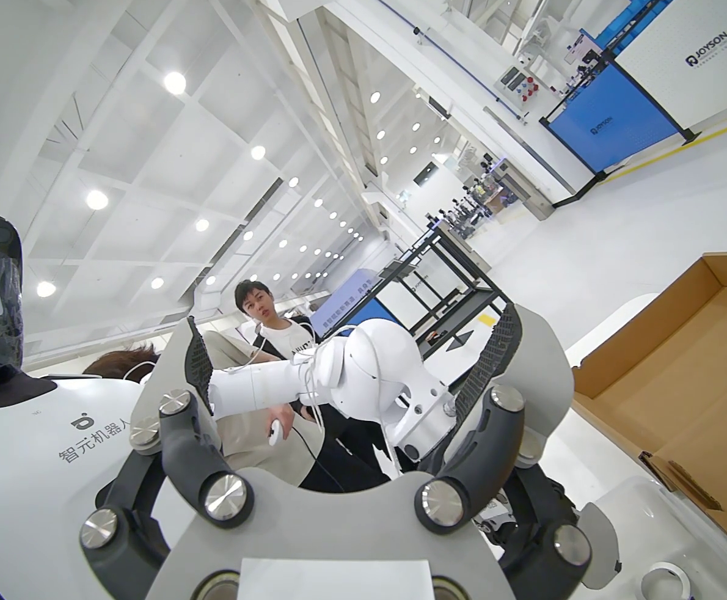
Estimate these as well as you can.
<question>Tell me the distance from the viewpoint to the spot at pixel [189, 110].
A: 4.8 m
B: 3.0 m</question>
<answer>B</answer>
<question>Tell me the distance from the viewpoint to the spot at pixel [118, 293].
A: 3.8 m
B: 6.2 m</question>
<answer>A</answer>
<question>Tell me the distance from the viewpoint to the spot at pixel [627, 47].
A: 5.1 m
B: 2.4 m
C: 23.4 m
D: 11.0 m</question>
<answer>B</answer>
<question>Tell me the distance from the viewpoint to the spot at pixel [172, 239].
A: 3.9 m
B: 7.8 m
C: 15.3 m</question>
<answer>A</answer>
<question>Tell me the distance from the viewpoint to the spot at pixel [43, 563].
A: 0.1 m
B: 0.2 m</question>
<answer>B</answer>
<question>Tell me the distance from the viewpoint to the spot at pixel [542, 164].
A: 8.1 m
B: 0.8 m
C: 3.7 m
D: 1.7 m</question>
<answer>C</answer>
